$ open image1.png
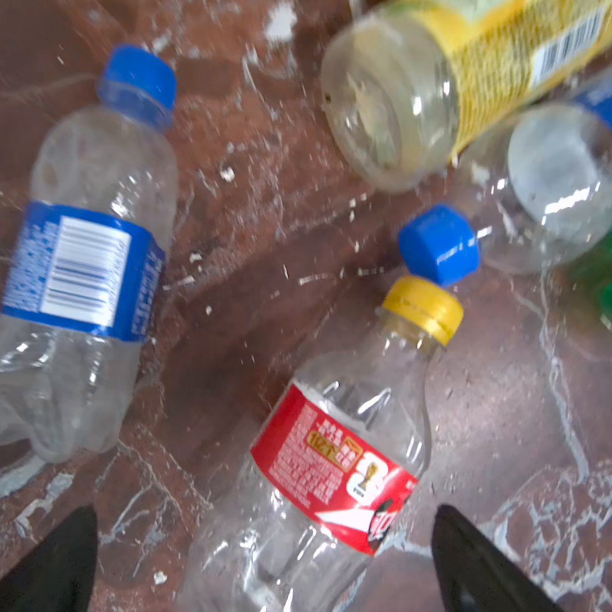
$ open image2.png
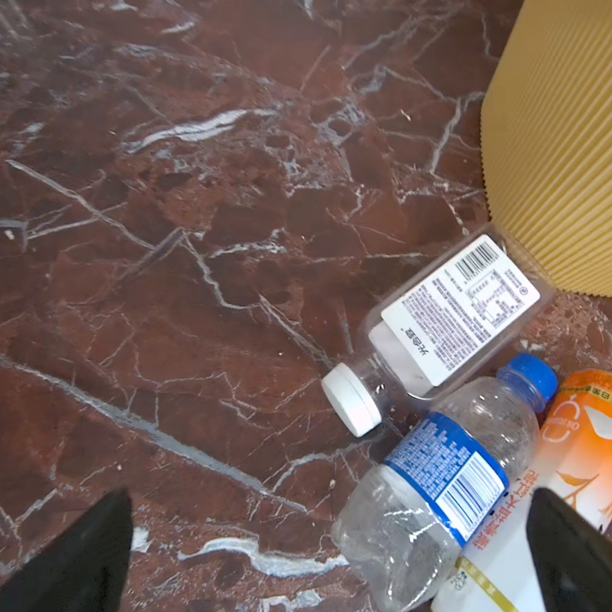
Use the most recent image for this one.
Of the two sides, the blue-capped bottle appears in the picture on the right.
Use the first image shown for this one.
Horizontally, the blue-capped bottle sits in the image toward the left.
